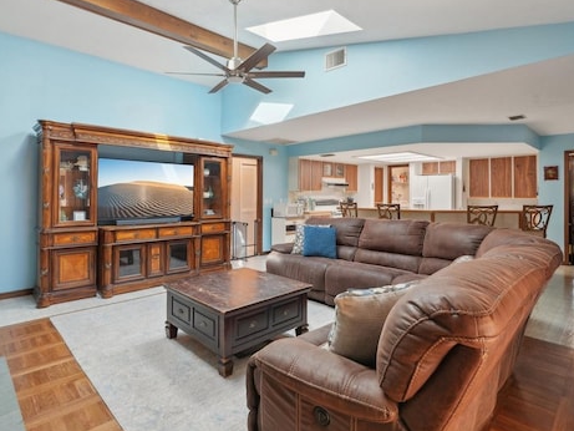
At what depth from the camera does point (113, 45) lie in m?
4.25

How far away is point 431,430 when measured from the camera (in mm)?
1140

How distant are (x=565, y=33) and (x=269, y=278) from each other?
322 centimetres

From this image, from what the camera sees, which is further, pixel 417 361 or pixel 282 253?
pixel 282 253

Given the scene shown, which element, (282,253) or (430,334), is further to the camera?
(282,253)

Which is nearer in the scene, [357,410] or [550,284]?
[357,410]

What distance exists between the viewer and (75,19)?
3.65m

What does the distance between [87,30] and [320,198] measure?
5.96 meters

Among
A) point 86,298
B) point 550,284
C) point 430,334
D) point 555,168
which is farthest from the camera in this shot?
point 555,168

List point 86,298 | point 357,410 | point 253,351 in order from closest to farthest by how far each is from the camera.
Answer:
point 357,410
point 253,351
point 86,298

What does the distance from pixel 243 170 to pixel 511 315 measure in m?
5.84

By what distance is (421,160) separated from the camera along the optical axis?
8.05 m

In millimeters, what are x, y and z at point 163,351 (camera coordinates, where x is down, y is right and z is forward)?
(1097, -1004, 2679)

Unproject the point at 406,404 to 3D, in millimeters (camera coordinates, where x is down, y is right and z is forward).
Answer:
(637, 400, 1181)

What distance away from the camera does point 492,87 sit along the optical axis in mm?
3582

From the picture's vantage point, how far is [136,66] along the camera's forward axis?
15.9ft

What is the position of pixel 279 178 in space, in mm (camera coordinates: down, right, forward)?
(-817, -188, 7270)

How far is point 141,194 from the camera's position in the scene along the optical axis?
4.62m

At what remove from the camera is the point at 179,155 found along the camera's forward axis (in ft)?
17.4

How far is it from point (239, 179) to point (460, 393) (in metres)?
5.79

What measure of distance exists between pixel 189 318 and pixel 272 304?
2.21 ft

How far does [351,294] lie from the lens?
58.2 inches

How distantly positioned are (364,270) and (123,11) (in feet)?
12.1
